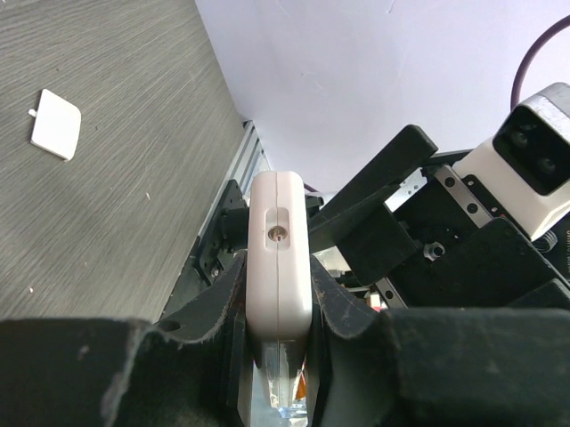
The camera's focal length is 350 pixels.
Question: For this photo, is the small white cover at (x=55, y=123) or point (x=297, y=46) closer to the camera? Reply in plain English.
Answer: The nearer one is the small white cover at (x=55, y=123).

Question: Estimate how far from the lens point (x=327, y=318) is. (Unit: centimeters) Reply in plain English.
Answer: It's about 8 cm away.

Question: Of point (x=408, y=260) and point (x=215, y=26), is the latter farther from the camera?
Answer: Yes

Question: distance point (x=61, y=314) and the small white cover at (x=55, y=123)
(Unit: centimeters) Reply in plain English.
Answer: Straight line: 15 cm.

